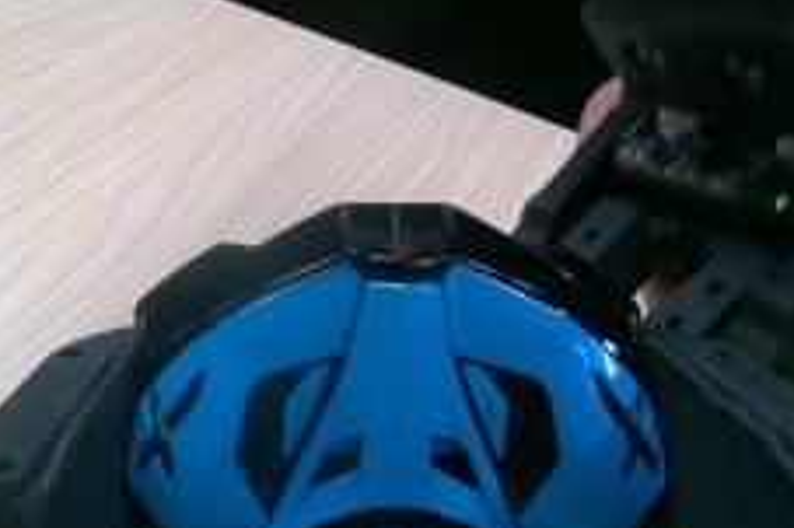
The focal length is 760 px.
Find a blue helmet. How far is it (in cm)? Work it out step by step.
Pixel: (393, 466)
Edges: (127, 477), (662, 477)
Span in the image = 662 - 127 = 535 px
Physical span ≈ 6.0 cm
Depth = focal length × physical span / span in the image = 760 × 6.0 / 535 = 8.5 cm
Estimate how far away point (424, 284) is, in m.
0.080
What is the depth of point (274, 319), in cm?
8.1
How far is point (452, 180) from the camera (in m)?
0.416
